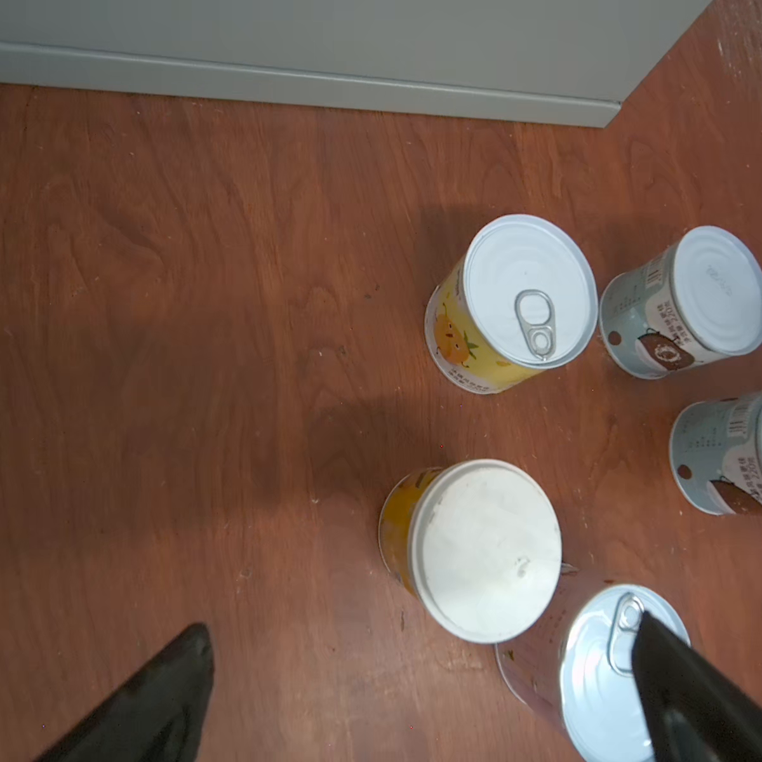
1. Determine the lateral and vertical displacement of the end effector required to align it with the pink-labelled can at pixel (564, 665) in the gripper frame.
6.2 cm to the right, then 9.2 cm down
2. Exercise: find the lateral displacement from the fingertips to the grey-labelled can at pixel (759, 451).
19.1 cm to the right
3. Would the hand remain short of the grey-labelled can at pixel (759, 451) following a 10 cm forward move along its axis?
Yes
4. The pink-labelled can at pixel (564, 665) — depth?
18.6 cm
